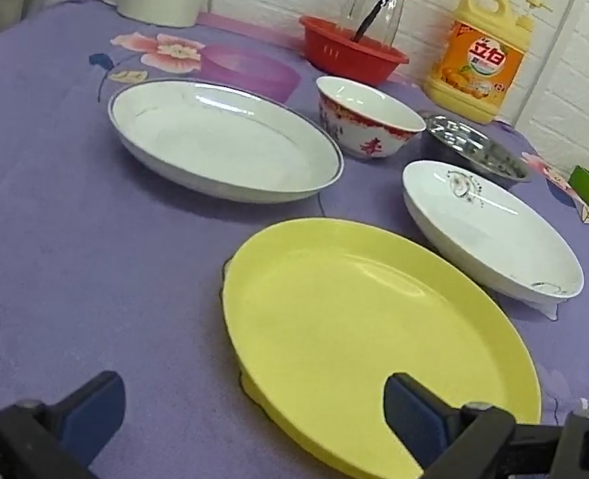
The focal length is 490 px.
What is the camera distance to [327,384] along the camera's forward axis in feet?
0.73

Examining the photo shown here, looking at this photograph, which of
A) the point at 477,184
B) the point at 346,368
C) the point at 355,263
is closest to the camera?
the point at 346,368

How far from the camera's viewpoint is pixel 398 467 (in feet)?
0.63

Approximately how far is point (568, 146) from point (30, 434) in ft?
3.91

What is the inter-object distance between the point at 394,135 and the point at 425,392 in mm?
341

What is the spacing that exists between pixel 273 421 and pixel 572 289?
11.03 inches

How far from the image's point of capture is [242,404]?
0.20 m

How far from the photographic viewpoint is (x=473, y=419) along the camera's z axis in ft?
0.32

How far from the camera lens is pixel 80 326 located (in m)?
0.20

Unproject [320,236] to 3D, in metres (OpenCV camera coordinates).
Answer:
(0.016, -0.002, 0.301)

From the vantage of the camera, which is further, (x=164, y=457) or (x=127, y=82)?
(x=127, y=82)

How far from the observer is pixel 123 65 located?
47.2cm

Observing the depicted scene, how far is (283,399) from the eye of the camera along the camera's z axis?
205mm

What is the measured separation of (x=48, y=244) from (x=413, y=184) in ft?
0.93

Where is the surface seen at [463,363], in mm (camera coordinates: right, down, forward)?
(98, 71, 268)

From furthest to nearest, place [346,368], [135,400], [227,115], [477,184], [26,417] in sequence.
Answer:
[477,184], [227,115], [346,368], [135,400], [26,417]

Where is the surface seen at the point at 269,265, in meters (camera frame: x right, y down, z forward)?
(-0.014, 0.014, 0.271)

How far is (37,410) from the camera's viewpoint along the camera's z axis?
0.295 ft

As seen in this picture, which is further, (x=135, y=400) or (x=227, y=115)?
(x=227, y=115)

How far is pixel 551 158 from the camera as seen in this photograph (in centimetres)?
102.9

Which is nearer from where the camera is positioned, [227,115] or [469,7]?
[227,115]

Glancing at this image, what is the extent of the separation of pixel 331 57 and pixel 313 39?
4.2cm

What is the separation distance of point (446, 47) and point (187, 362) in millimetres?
768
